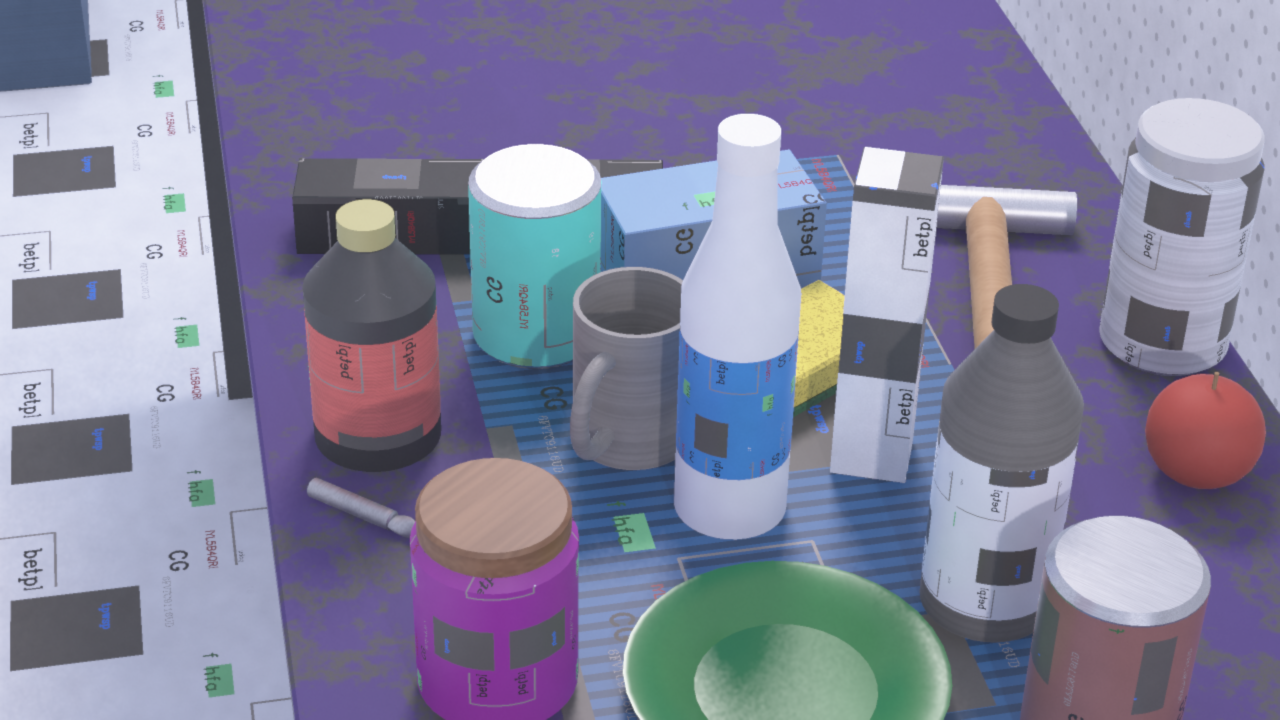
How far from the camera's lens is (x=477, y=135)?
157.5cm

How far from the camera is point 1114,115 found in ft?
6.807

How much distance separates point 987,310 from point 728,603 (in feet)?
0.938

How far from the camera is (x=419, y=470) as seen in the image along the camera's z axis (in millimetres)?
1293

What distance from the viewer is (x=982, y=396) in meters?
1.120

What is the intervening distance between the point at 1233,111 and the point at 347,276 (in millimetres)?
499

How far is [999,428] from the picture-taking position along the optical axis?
1117 mm

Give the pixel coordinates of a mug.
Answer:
(626,368)

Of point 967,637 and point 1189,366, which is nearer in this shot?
point 967,637

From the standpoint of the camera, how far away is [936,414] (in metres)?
1.341

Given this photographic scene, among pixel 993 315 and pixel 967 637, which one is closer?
pixel 993 315

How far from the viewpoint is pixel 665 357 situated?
49.47 inches

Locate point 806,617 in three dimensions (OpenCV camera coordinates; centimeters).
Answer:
(8.3, 12.9, 119.5)

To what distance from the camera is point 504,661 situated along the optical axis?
3.612 ft

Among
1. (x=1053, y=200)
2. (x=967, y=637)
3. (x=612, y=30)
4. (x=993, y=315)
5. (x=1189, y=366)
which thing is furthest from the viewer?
(x=612, y=30)

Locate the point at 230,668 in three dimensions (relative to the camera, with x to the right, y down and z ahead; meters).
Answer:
(-0.372, 0.280, 2.168)

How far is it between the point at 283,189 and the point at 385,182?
0.329 feet

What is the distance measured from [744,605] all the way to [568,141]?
1.544 ft
